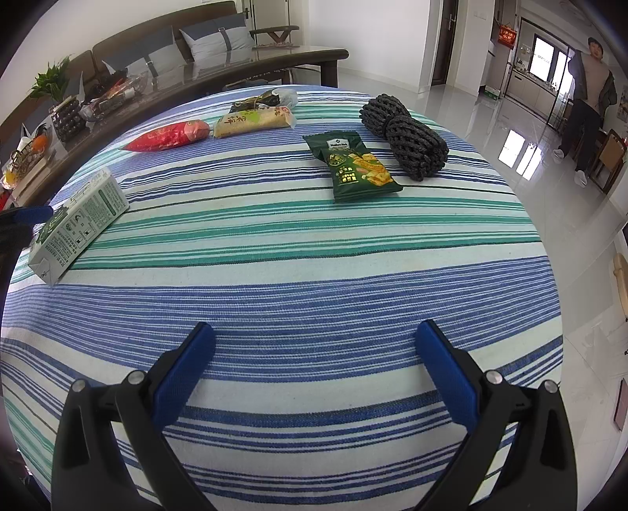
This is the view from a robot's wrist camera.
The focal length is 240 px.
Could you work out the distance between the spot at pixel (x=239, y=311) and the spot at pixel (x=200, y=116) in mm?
321 millimetres
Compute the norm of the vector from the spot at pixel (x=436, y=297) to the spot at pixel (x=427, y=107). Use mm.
2115 millimetres
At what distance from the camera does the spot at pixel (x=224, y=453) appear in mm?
77 millimetres
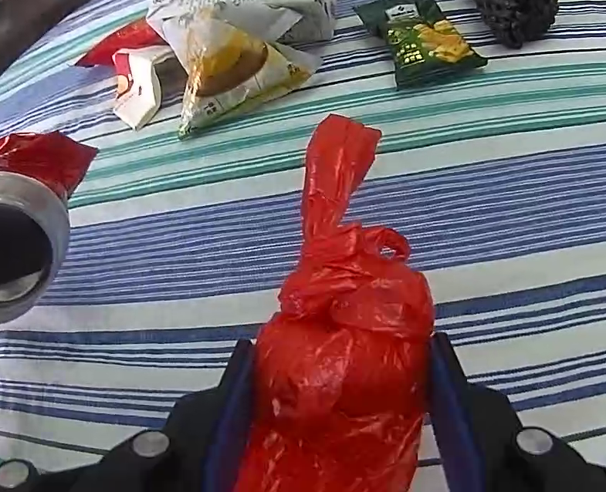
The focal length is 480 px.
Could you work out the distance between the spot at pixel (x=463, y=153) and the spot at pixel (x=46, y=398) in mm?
235 millimetres
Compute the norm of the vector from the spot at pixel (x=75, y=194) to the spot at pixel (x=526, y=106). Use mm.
271 millimetres
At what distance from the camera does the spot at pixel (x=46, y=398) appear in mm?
202 millimetres
